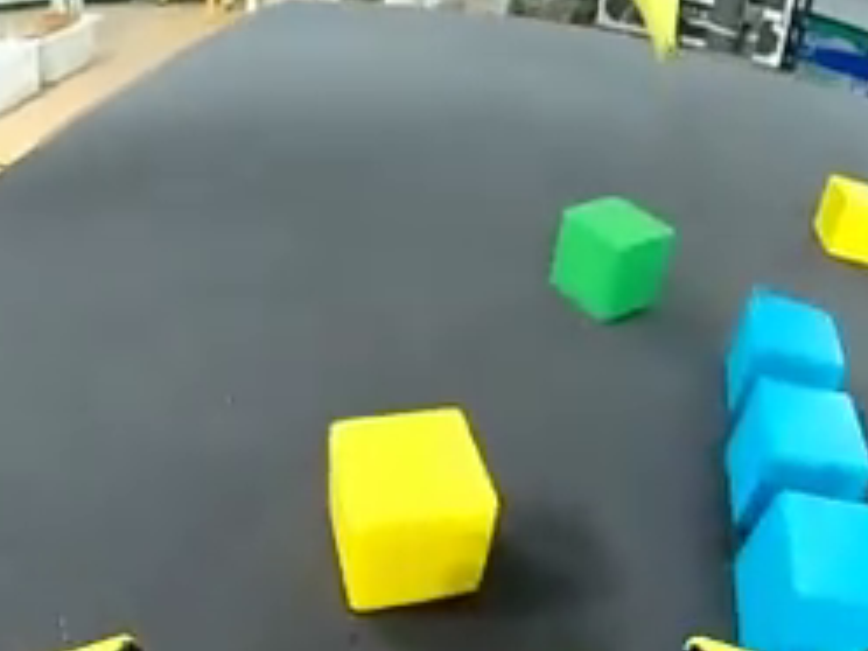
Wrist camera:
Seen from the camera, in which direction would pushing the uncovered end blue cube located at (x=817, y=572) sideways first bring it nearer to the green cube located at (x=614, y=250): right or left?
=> left
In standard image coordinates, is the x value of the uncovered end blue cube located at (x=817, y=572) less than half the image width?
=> no
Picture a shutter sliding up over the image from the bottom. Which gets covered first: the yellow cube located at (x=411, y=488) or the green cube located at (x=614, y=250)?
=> the yellow cube
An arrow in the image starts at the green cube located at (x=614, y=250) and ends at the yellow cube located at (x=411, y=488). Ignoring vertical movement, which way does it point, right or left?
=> left
